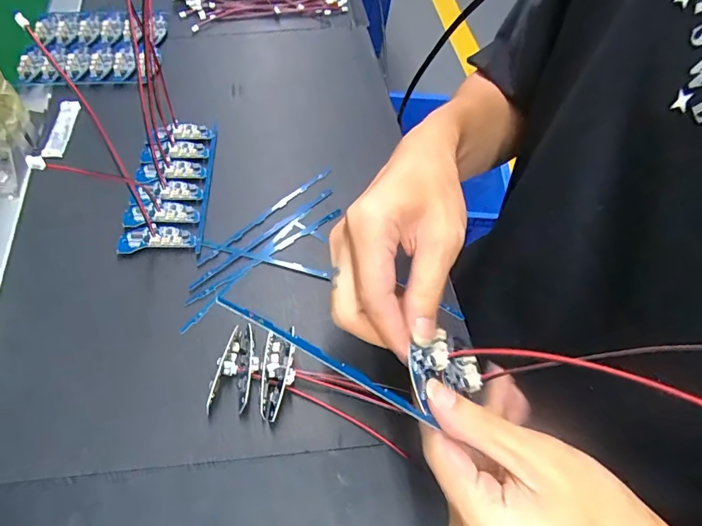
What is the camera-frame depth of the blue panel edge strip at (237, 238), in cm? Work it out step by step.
Edge pixels: (196, 254), (328, 175)
True span parallel to the image plane ≈ 13.7 cm
Span in the image = √((328 - 196)² + (254 - 175)²) = 154 px
Focal length ≈ 430 px
Depth = focal length · true span / span in the image = 430 · 13.7 / 154 = 38.3 cm
